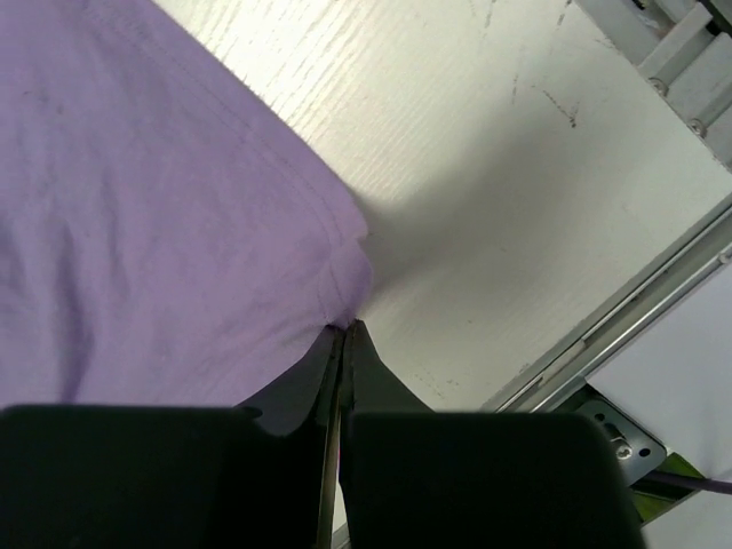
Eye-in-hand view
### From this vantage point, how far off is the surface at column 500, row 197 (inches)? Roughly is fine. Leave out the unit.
8

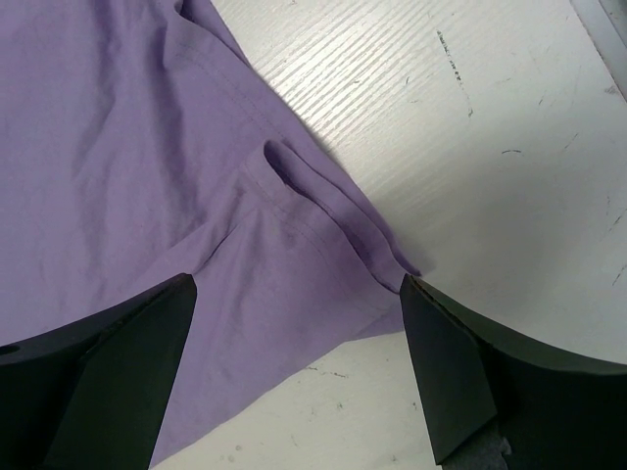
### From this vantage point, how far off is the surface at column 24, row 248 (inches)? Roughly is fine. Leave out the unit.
11

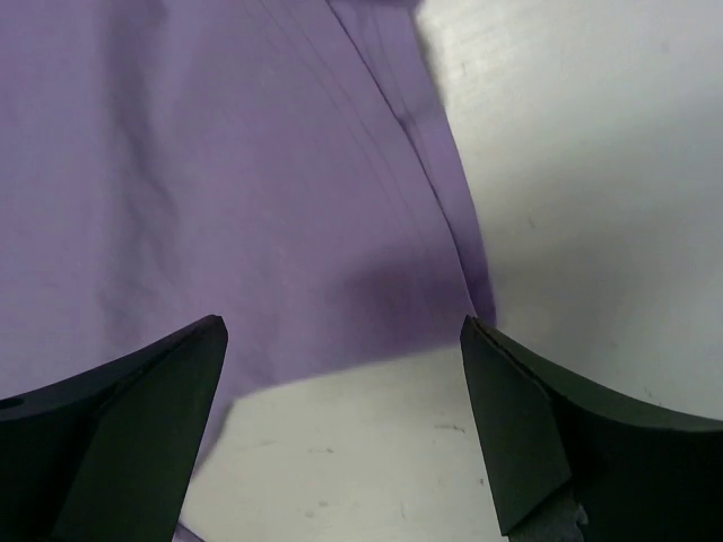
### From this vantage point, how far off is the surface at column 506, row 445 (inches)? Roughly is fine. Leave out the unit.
4

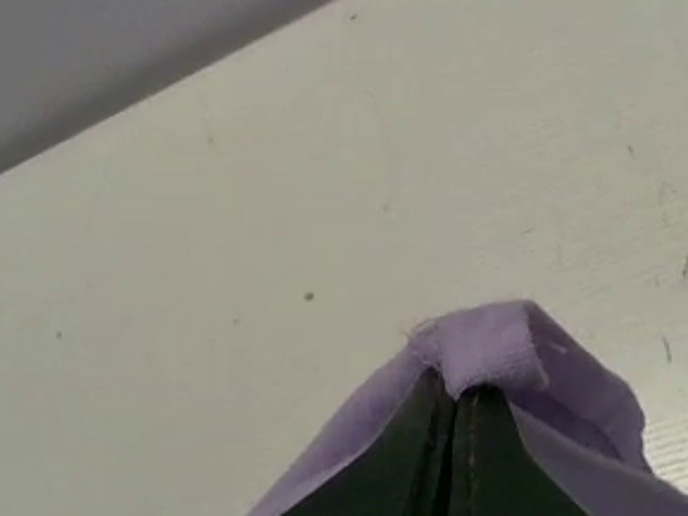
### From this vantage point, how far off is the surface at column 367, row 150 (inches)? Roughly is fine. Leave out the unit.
24

